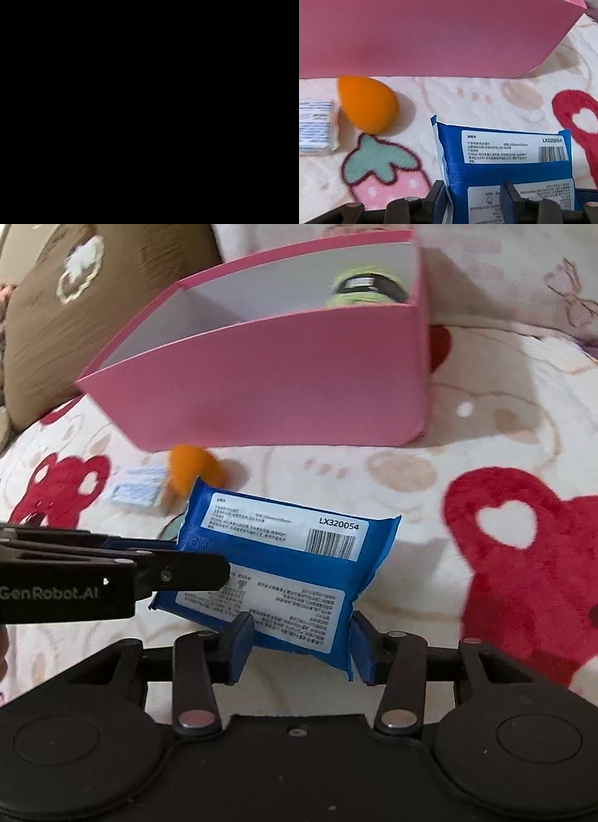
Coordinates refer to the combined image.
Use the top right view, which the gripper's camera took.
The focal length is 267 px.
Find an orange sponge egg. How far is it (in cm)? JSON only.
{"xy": [367, 105], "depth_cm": 17.7}
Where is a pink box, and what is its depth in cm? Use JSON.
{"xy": [397, 30], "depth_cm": 18.0}
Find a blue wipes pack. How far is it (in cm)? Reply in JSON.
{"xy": [497, 162], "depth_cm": 16.1}
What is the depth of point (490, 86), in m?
0.26
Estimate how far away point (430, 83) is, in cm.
23.8
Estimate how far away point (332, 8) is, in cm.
14.3
